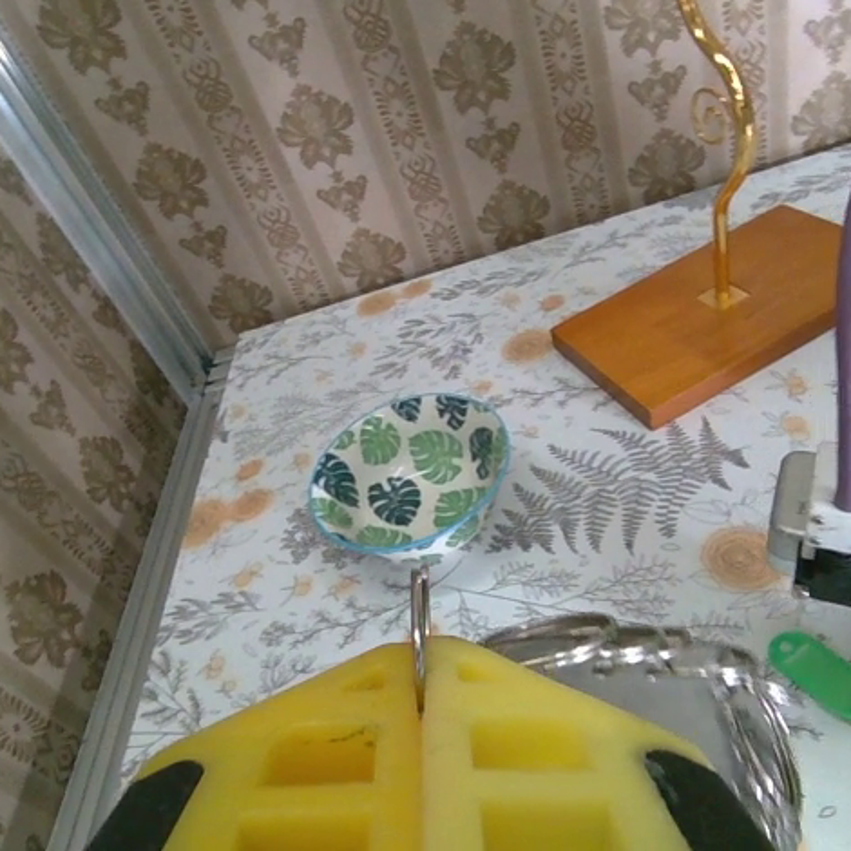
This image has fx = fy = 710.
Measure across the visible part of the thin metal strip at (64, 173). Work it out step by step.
Real span ≈ 5.1 cm
Edges: (36, 194), (85, 159)
Apparent span = √((85 - 36)² + (194 - 159)²) = 60 px
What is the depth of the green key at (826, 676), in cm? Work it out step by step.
Real span ≈ 2.2 cm
Edges: (812, 698), (840, 658)
Apparent span = √((840 - 812)² + (698 - 658)²) = 49 px
Distance = focal length × real span / apparent span = 710 × 2.2 / 49 = 31.9 cm
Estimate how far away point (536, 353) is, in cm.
53.9
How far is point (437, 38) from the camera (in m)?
0.562
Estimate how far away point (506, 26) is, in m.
0.557
